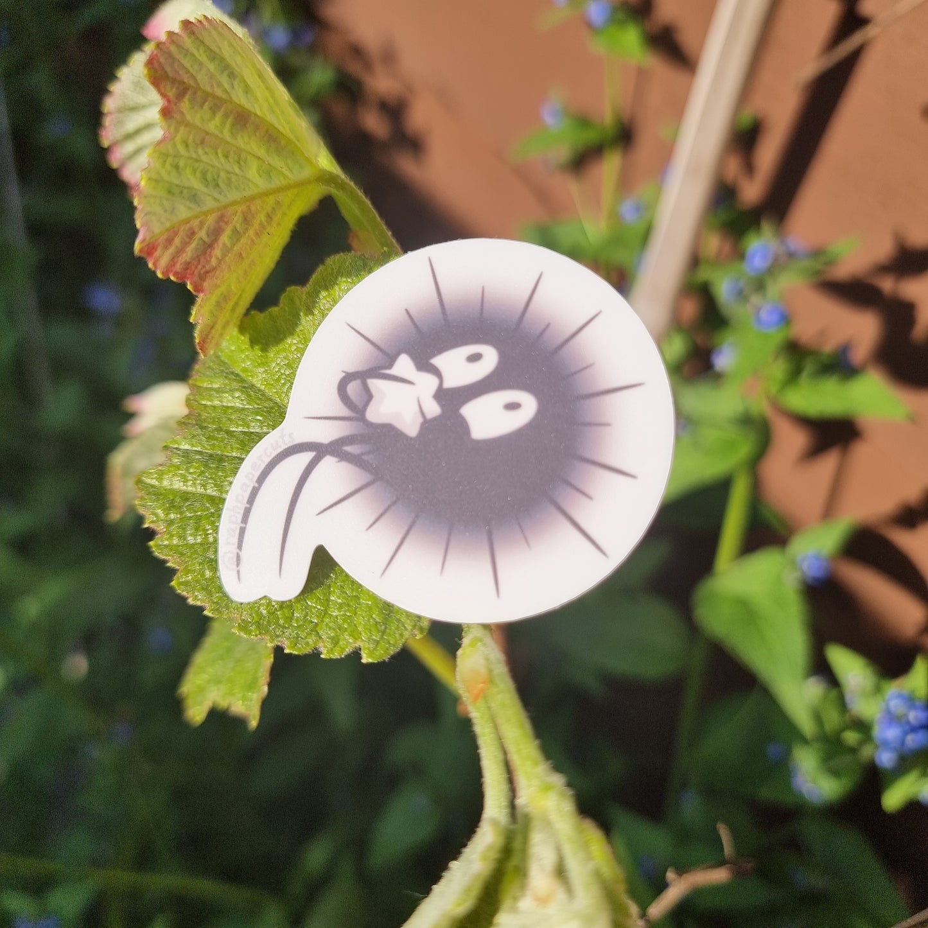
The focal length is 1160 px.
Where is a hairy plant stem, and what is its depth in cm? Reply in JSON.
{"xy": [700, 643], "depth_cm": 25.1}
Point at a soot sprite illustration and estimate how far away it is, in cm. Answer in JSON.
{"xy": [459, 439], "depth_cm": 11.9}
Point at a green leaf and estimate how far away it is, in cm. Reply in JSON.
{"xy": [222, 450], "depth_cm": 12.5}
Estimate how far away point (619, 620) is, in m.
0.261
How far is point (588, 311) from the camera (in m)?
0.121
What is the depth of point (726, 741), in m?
0.223
